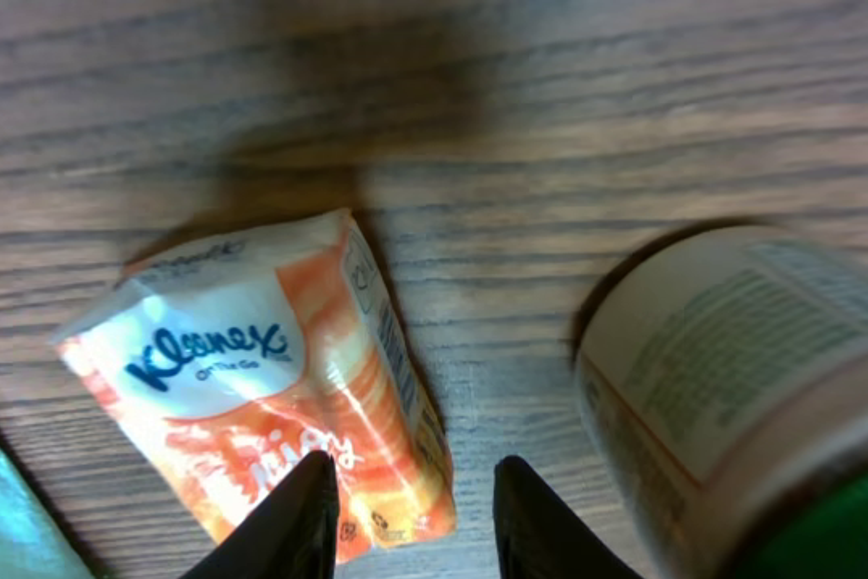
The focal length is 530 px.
Q: Report the horizontal and vertical correction that brings the gripper in line with the round labelled container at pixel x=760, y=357. Give it in inches.
A: right by 2.0, up by 1.2
Q: The packet at pixel x=237, y=355: lateral and vertical shift needed to align the TCP? Give it in inches.
A: left by 1.3, up by 0.9
Q: Looking down the gripper's axis, how far ahead of the tips is the packet at pixel x=237, y=355? Give it in inches. Number only.
A: 0.3
